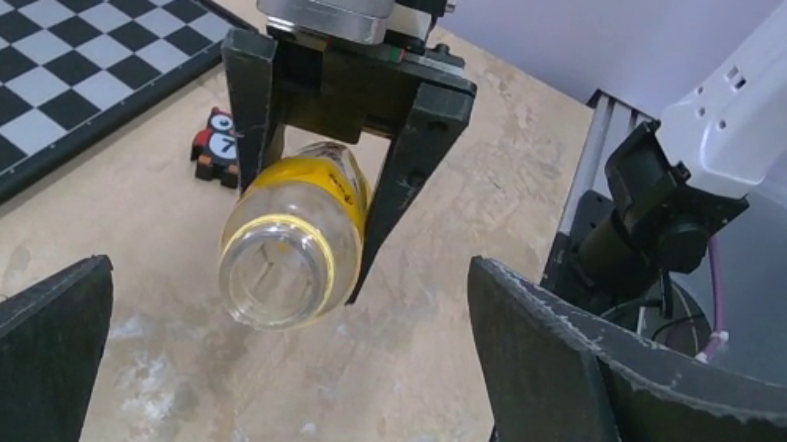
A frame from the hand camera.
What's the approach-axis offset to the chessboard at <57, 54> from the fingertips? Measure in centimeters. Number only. 34.2
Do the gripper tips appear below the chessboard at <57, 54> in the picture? yes
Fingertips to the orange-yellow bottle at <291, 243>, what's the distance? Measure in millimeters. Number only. 15
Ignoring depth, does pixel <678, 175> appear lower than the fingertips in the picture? no
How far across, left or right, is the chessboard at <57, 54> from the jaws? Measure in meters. 0.214 left
